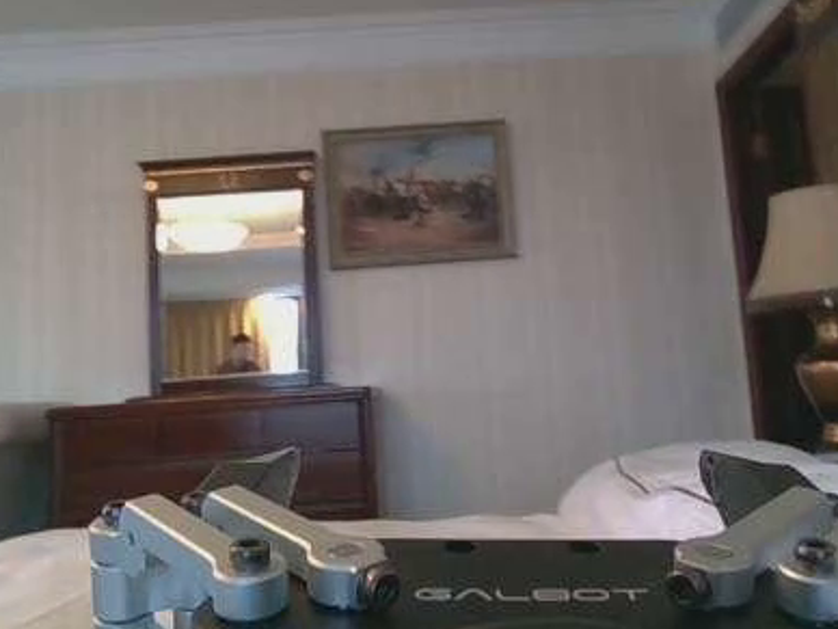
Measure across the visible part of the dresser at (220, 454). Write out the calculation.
Real span ~ 106.8 cm
Endpoints: (54, 460), (371, 450)
Span in pixels = sqrt((371 - 54)**2 + (460 - 450)**2) = 317 px
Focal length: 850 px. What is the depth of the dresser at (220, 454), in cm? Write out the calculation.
Distance from the camera = focal length * real span / span in pixels = 850 * 106.8 / 317 = 286.4 cm
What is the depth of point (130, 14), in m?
3.32
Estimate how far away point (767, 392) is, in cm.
318.6
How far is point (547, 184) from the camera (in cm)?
346.4
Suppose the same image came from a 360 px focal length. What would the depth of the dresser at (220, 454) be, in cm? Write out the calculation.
Distance from the camera = focal length * real span / span in pixels = 360 * 106.8 / 317 = 121.3 cm
